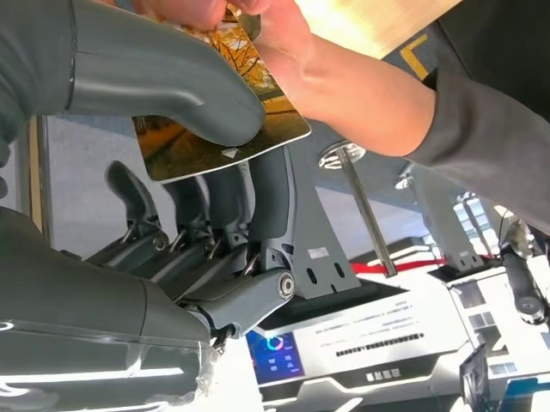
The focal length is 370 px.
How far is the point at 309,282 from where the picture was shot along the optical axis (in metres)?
1.046

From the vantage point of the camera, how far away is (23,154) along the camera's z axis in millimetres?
725

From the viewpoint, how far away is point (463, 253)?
10.846ft

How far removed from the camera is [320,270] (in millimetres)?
1086

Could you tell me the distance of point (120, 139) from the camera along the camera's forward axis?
1.686 metres

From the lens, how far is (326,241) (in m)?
1.166

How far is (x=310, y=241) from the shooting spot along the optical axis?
1.140 m
